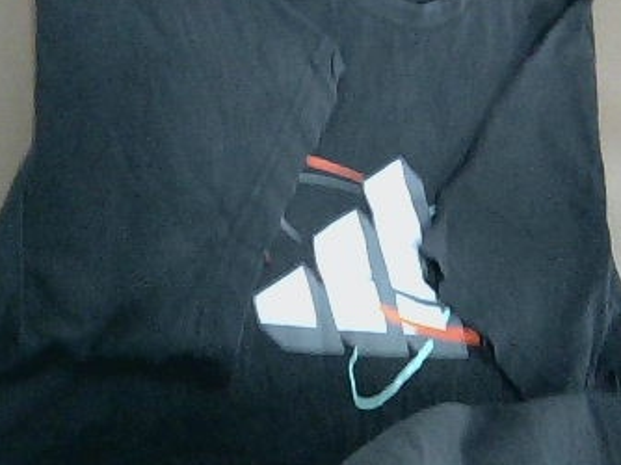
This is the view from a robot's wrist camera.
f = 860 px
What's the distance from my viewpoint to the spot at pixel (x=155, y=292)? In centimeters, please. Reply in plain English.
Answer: 36.2cm.
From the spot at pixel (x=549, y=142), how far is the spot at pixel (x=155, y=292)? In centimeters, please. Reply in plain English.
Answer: It comes to 31.9cm.
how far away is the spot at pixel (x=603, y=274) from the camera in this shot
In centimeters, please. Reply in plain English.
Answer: Somewhere near 57.1cm.
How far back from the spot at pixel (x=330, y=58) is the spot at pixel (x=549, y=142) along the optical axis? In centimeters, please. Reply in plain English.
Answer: Looks like 12.0cm.
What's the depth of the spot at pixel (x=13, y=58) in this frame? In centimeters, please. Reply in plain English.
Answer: Roughly 35.7cm.
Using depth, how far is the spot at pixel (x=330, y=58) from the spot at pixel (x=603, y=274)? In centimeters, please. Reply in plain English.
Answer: Roughly 24.5cm in a straight line.
